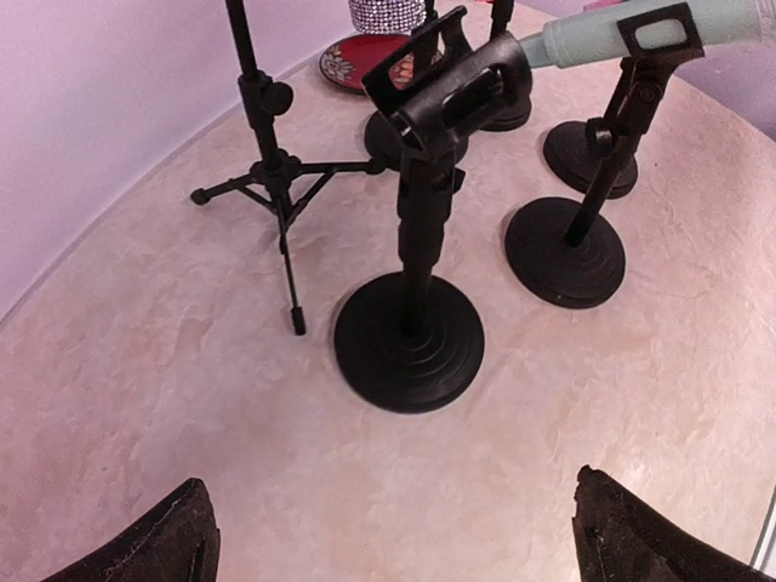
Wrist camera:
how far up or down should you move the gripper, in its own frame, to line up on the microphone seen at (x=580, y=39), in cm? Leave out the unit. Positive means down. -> -12.9
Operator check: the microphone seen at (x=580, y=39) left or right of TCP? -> right
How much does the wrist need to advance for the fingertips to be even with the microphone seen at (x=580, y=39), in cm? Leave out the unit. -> 17.8
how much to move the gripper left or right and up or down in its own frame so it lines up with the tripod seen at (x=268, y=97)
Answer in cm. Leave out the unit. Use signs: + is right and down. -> [-7.6, -9.0]
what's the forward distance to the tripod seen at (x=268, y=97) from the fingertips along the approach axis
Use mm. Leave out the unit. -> 211
